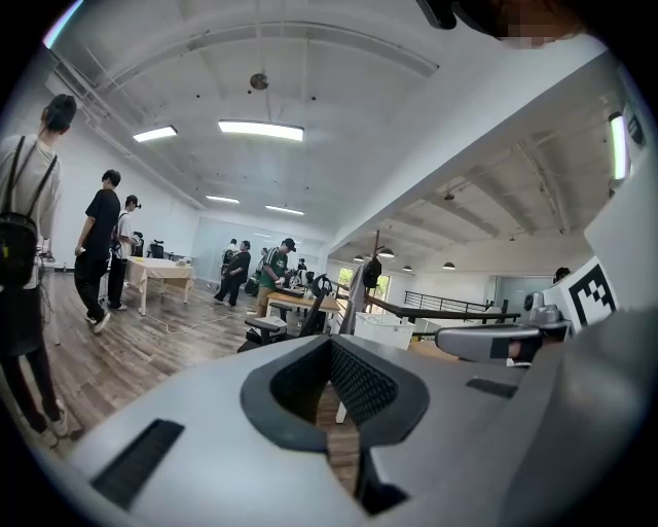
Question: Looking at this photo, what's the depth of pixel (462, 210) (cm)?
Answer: Approximately 345.7 cm.

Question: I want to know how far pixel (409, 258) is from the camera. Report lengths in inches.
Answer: Approximately 270.8 in.

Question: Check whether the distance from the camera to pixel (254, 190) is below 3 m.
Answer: Nope.

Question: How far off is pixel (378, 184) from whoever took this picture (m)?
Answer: Approximately 2.237 m.

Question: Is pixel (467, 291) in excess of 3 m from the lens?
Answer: Yep.

